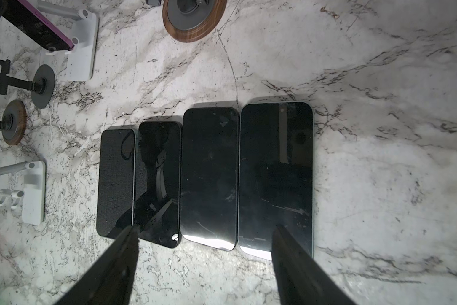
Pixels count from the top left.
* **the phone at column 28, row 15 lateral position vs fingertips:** 22.8 centimetres left
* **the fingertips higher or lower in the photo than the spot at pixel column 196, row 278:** higher
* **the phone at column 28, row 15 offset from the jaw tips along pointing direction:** 23.7 centimetres
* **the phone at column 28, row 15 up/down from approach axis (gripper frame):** 9.0 centimetres up
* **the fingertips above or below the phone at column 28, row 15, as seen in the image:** below
